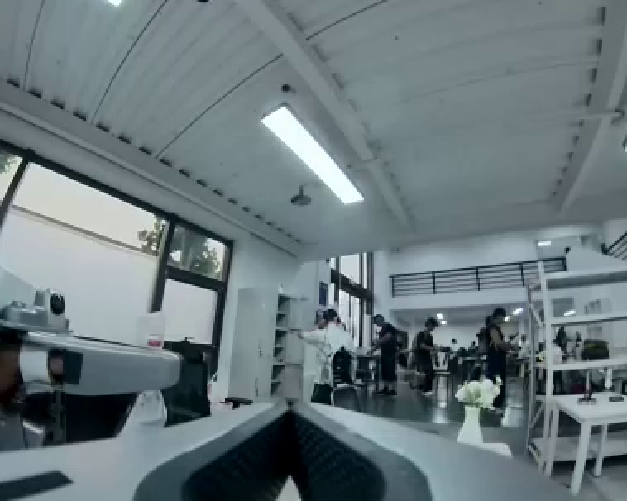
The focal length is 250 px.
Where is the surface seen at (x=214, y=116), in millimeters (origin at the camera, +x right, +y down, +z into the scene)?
(-792, -1117, 1850)

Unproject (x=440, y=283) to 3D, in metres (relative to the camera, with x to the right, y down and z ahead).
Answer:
(2.507, 0.608, 4.598)

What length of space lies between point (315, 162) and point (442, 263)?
3.967 meters

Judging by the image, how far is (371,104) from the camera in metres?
1.782

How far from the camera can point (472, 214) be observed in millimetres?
3023

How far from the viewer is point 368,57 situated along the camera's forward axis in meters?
1.428

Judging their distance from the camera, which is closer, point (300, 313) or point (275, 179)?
point (275, 179)

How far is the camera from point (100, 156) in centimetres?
188.3

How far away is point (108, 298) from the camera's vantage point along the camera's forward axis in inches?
78.60

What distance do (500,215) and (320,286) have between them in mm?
3057

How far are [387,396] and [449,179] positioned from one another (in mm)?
3726

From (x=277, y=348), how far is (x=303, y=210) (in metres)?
1.841

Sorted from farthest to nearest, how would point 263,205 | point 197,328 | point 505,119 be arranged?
point 263,205 > point 197,328 > point 505,119

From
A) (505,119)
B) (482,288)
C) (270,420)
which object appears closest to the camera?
(270,420)

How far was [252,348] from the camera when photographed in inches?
104.18

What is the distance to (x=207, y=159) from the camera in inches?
91.37

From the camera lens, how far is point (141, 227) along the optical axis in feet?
7.912

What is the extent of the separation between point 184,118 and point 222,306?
2227 millimetres

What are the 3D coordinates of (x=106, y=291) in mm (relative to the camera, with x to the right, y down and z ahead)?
(-2062, 368, 1996)

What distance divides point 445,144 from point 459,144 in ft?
0.412

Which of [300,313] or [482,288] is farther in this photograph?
[482,288]

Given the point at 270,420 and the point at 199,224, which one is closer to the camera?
the point at 270,420

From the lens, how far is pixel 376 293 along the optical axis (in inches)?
187.37
